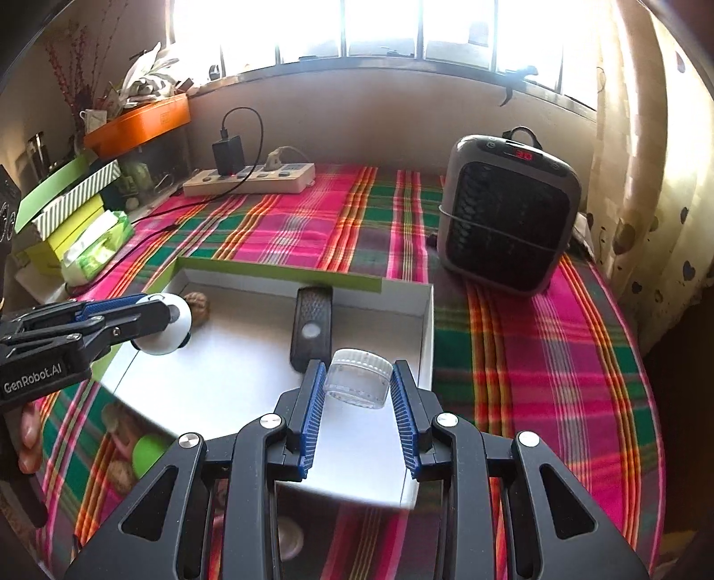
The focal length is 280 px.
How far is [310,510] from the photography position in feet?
0.39

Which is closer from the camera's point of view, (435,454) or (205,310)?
(435,454)

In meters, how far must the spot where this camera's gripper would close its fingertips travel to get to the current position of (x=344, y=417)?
0.05

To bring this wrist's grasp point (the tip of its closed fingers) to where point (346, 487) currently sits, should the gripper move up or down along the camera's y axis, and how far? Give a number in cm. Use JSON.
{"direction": "down", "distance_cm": 7.0}

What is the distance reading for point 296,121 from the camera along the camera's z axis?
1.491 ft

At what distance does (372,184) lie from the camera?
16.13 inches

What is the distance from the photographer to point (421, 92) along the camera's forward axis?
0.38 meters

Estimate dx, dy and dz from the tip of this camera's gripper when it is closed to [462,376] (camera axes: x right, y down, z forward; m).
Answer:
(0.075, 0.018, 0.050)

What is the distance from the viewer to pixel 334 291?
0.21 meters

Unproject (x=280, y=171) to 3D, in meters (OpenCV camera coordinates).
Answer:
(-0.122, -0.206, 0.399)

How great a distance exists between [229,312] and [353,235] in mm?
157

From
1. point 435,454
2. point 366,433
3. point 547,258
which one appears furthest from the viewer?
point 547,258

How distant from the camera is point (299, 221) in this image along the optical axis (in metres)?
0.33

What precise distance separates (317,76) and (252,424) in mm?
557

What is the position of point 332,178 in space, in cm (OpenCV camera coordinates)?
(-3.8, -20.4, 43.2)

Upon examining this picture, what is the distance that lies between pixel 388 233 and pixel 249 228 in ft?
0.57

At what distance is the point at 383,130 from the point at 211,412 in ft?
1.65

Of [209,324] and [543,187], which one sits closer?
[543,187]

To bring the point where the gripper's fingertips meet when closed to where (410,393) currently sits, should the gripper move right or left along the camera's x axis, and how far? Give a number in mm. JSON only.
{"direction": "right", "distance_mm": 18}

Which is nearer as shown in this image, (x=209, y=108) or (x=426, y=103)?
(x=426, y=103)

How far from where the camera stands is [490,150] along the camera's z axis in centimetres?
16.5

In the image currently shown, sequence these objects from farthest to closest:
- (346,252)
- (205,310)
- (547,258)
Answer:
(346,252) → (205,310) → (547,258)

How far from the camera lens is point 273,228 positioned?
315 millimetres

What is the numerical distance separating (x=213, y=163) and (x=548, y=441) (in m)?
0.75

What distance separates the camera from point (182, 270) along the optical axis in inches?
9.32

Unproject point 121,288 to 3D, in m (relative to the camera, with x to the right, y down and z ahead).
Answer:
(-0.295, -0.013, 0.252)

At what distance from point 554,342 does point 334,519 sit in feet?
0.72
